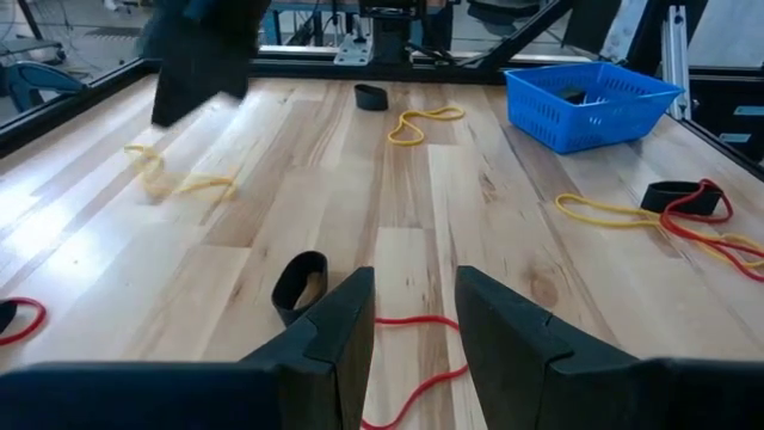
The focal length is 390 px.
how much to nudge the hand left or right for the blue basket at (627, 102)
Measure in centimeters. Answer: 22.6 cm right or so.
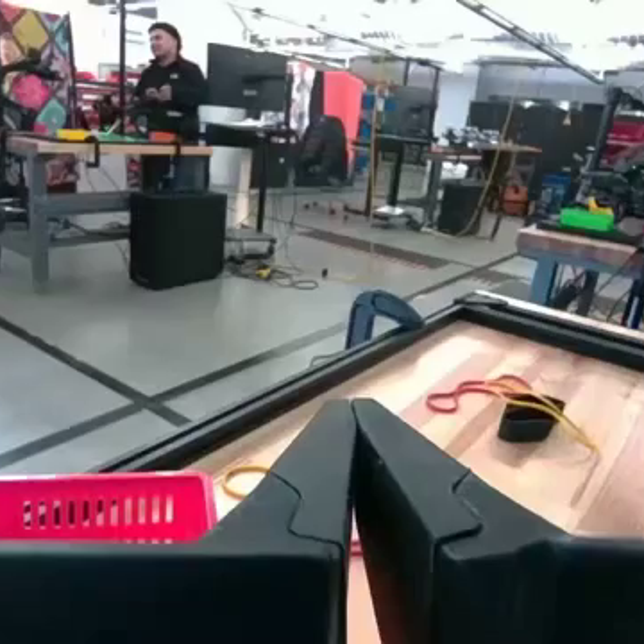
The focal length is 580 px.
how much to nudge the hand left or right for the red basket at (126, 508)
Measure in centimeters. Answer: 10.1 cm left or so.
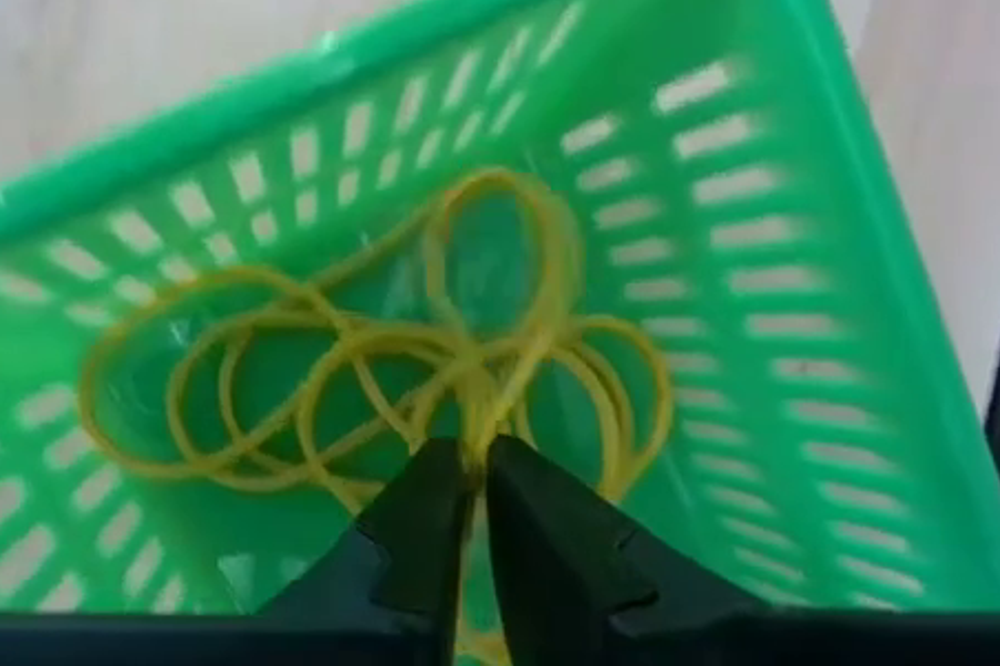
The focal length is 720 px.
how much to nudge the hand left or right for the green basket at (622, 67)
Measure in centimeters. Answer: 1.9 cm right or so.
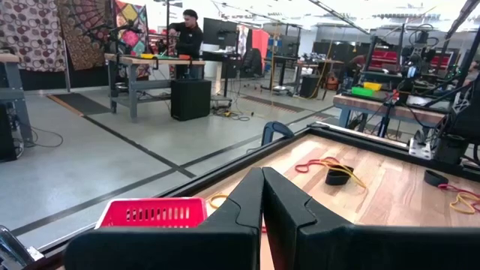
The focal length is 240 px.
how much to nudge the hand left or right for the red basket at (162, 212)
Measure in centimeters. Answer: 10.6 cm left or so.
